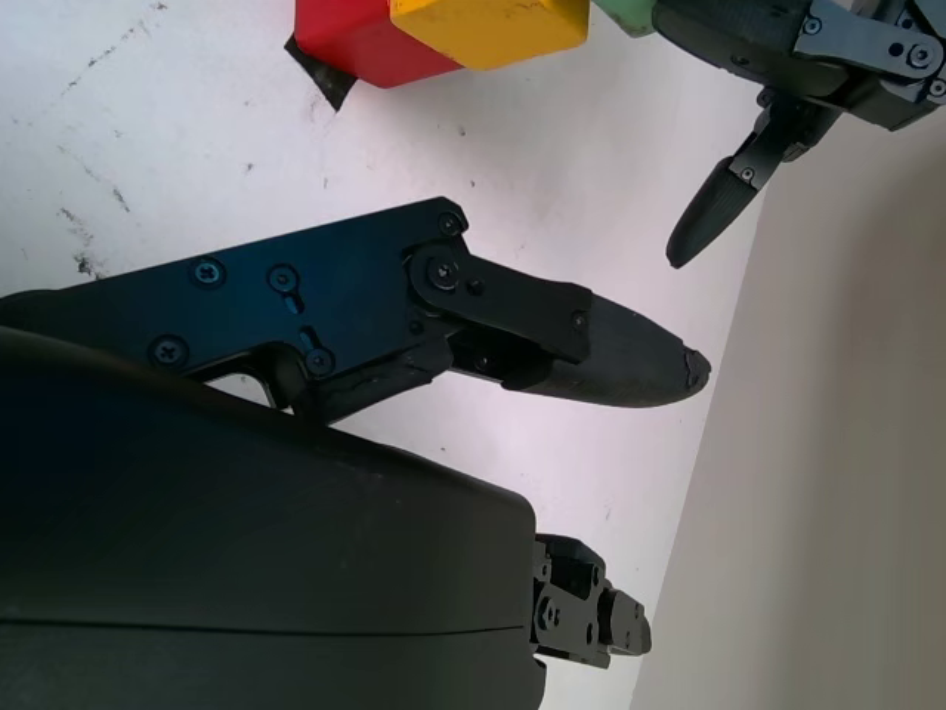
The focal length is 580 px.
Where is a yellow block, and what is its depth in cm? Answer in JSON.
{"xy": [481, 33], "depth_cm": 18.4}
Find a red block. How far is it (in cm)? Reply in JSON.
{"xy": [352, 36], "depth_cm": 20.0}
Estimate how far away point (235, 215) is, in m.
0.199
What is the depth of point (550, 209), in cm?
36.5
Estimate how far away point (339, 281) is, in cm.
8.2
